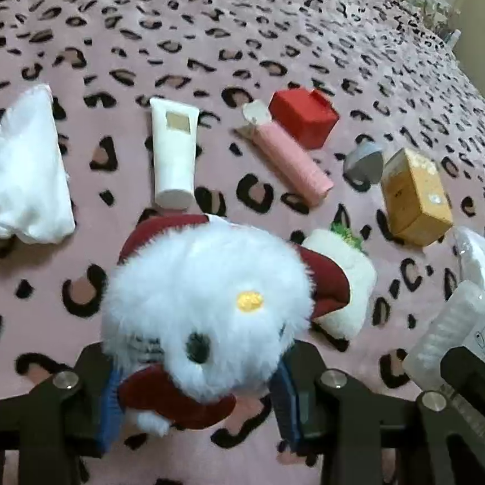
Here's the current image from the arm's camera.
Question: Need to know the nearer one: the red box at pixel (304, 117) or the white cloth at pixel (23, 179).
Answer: the white cloth

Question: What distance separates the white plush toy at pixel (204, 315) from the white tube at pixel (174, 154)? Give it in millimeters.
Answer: 196 millimeters

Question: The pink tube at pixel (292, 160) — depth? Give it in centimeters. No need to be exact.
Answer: 27 centimeters

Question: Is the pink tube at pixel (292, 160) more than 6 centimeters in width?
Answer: no

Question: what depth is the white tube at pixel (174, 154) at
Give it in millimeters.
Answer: 254 millimeters

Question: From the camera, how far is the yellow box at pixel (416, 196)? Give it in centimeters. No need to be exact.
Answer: 26 centimeters

